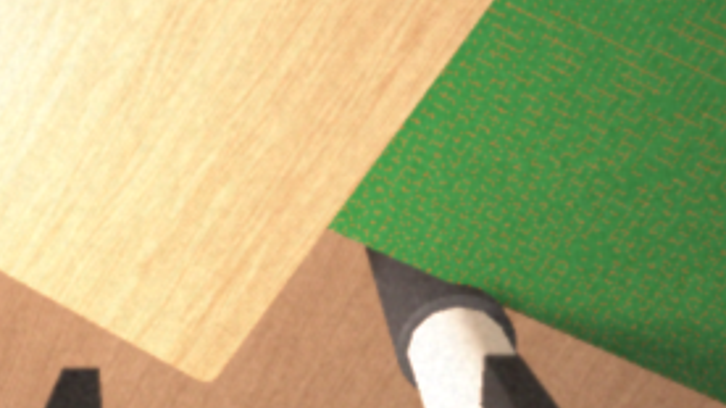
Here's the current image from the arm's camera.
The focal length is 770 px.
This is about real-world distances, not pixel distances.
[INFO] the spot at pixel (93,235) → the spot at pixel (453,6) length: 30.4 centimeters
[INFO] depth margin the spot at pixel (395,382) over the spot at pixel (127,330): 77.6 centimeters
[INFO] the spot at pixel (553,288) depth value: 61.2 centimeters
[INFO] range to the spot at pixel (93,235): 55.1 centimeters
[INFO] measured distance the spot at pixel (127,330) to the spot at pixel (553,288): 32.6 centimeters
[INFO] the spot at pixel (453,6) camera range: 52.2 centimeters
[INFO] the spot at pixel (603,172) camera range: 58.1 centimeters
